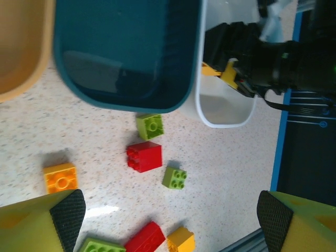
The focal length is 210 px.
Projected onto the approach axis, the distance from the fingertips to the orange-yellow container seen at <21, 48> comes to 14 centimetres.
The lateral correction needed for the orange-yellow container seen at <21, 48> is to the left.
